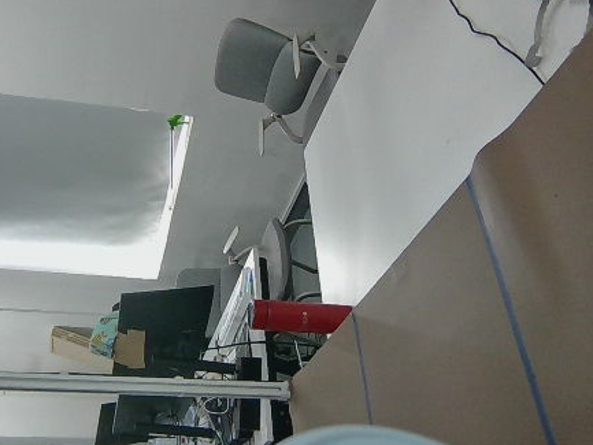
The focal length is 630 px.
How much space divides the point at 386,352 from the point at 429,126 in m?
0.41

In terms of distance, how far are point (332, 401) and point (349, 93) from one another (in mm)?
724

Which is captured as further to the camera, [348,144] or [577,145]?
[348,144]

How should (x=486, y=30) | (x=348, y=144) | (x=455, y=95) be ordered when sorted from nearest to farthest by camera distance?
1. (x=486, y=30)
2. (x=455, y=95)
3. (x=348, y=144)

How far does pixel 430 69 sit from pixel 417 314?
1.560 feet

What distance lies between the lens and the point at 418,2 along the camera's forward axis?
1.23 metres

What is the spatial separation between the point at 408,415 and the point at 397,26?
0.78m

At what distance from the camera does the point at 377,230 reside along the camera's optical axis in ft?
4.33

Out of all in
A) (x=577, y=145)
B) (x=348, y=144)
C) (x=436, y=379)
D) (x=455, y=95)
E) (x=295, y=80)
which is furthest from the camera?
(x=295, y=80)

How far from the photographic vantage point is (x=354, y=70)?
59.76 inches

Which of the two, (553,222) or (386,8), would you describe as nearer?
(553,222)

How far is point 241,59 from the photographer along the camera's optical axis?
266.2cm

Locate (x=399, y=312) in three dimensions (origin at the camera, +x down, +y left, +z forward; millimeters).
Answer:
(136, -154, 976)

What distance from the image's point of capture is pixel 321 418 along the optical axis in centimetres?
124.4

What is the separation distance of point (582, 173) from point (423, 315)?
338mm

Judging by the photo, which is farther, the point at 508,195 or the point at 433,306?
the point at 433,306

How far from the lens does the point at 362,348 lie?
1092mm

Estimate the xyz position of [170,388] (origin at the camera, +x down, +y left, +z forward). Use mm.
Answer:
(352, 268, 1342)

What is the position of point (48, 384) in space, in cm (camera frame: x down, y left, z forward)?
(33.4, 51.1, 128.3)

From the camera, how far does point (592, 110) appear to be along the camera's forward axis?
627mm

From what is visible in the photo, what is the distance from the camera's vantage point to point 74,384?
1293 mm

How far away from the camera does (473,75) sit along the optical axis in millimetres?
1025

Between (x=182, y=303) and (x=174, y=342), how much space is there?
0.17 metres
